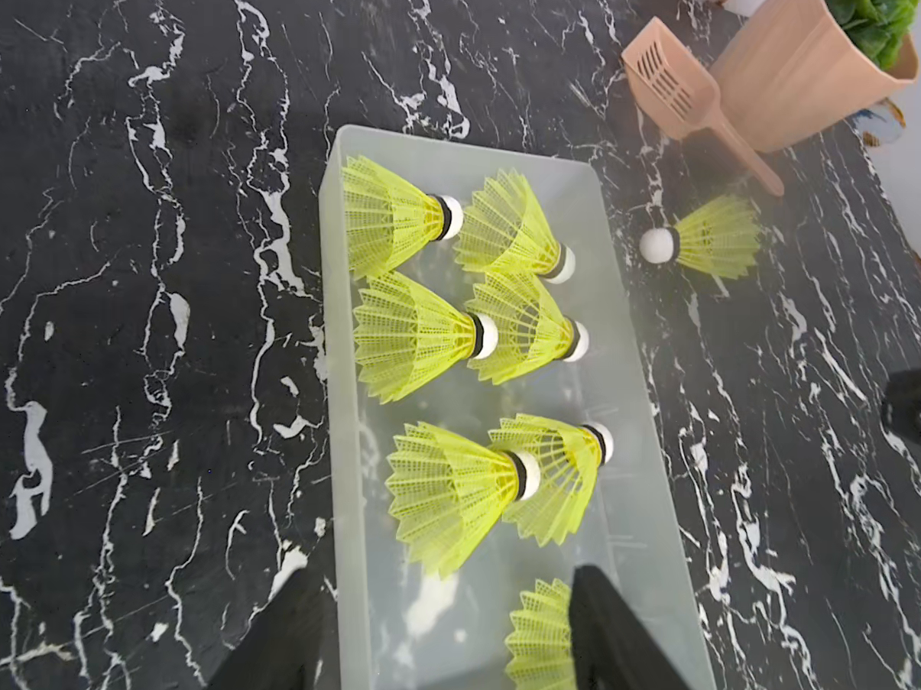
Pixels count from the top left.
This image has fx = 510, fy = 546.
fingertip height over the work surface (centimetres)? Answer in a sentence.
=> The drop is 17.9 cm.
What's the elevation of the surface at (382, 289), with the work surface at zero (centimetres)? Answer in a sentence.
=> Its height is 4.3 cm.
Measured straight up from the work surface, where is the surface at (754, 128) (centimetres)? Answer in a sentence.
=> It's 2.7 cm up.
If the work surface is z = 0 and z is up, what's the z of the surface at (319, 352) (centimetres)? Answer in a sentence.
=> Its height is 0.0 cm.
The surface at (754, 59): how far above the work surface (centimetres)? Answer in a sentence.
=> Its height is 6.0 cm.
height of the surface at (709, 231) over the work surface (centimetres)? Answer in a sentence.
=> Its height is 4.1 cm.
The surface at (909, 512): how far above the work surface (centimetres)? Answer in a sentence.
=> It's 0.0 cm up.
